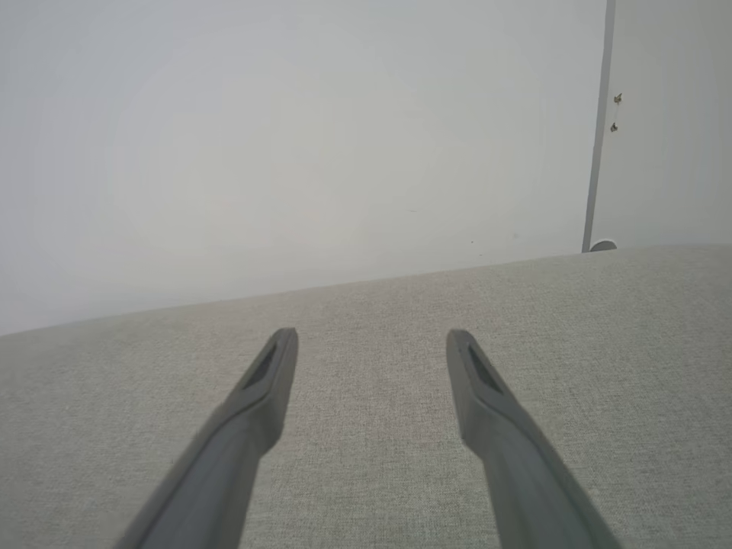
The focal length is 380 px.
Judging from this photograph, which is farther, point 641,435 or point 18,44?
point 18,44

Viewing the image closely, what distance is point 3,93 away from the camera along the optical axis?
48.5 centimetres

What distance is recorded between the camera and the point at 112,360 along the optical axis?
36.9cm

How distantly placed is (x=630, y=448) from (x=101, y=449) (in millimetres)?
344

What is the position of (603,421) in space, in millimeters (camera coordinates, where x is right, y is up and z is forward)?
(138, -86, 216)

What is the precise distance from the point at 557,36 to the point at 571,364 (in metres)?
0.396

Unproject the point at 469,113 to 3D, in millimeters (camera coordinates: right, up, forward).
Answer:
(132, 207, 479)

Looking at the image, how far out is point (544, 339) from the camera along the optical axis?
0.282 metres

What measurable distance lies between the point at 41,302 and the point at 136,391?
0.502 meters

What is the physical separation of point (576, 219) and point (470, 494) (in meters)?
0.468

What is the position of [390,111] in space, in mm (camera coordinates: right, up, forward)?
(30, 210, 482)

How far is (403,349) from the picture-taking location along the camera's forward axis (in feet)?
0.984

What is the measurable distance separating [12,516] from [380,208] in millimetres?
474

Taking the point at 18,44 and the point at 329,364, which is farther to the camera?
the point at 18,44

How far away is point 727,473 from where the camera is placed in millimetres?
179

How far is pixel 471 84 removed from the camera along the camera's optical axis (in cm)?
46.3

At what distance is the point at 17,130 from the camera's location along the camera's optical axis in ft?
1.661

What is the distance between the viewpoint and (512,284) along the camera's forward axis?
1.178 feet

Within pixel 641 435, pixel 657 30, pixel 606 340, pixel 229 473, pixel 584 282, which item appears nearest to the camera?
pixel 229 473

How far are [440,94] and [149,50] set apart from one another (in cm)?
36.9

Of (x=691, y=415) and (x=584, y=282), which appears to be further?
(x=584, y=282)

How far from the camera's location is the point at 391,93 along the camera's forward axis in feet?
1.548

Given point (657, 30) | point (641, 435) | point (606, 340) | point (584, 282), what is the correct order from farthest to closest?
point (657, 30) → point (584, 282) → point (606, 340) → point (641, 435)
